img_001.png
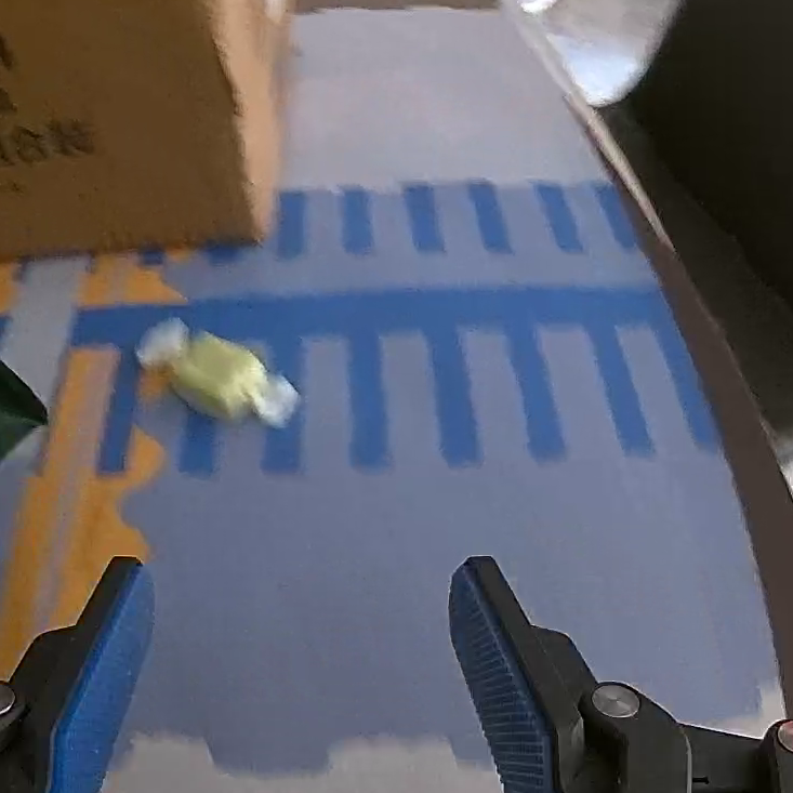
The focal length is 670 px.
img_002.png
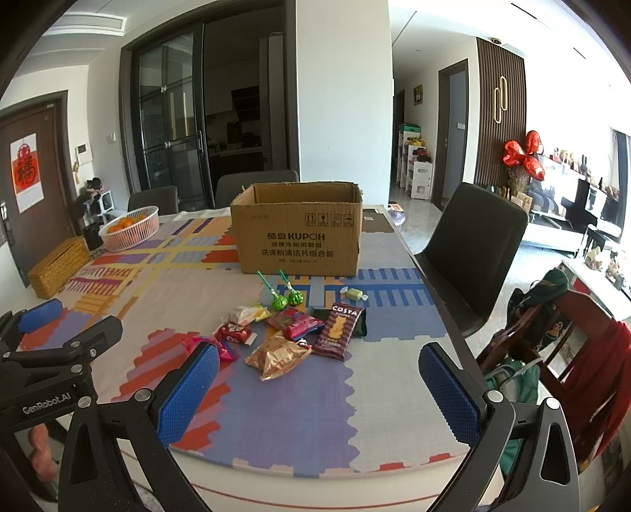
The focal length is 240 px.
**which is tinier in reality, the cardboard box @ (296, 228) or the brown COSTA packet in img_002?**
The brown COSTA packet.

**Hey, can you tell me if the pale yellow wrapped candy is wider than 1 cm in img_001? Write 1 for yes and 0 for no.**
1

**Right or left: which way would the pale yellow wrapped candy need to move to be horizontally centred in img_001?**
Right.

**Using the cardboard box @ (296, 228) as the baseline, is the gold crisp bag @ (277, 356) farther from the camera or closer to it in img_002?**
Closer.

